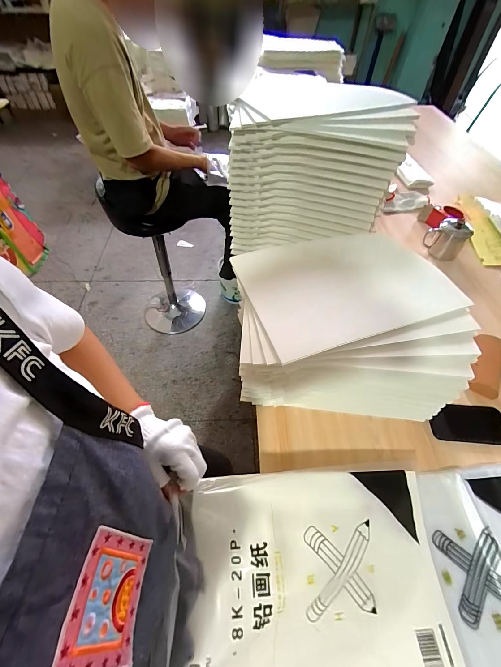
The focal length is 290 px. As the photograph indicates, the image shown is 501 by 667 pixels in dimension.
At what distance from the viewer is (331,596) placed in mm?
389

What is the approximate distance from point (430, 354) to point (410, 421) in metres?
0.196

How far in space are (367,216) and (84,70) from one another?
80.3cm

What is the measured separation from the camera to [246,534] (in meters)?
0.386

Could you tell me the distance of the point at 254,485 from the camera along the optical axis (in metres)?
0.439

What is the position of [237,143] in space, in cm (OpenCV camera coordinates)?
(-2.8, -42.0, 64.5)

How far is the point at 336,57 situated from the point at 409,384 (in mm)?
1739

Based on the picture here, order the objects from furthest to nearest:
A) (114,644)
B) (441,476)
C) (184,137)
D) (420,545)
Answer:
(184,137) → (441,476) → (420,545) → (114,644)

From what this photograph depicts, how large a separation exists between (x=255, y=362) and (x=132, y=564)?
280 mm

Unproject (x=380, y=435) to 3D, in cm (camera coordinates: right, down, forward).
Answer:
(26.1, 20.5, 58.6)

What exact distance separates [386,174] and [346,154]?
10.8 cm

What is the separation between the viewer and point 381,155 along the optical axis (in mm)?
652

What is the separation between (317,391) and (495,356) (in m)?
0.475

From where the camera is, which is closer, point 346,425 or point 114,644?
point 114,644

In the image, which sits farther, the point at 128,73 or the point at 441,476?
the point at 128,73

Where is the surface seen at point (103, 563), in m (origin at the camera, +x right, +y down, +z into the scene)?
(-0.112, 0.175, 0.222)

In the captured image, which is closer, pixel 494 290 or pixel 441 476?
pixel 441 476

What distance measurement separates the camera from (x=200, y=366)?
5.465 feet

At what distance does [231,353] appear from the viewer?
5.594 feet

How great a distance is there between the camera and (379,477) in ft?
1.599

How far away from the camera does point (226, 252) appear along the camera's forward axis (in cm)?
152.1

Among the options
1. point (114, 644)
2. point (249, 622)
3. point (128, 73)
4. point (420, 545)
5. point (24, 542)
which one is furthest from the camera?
point (128, 73)

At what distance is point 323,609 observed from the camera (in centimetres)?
38.3
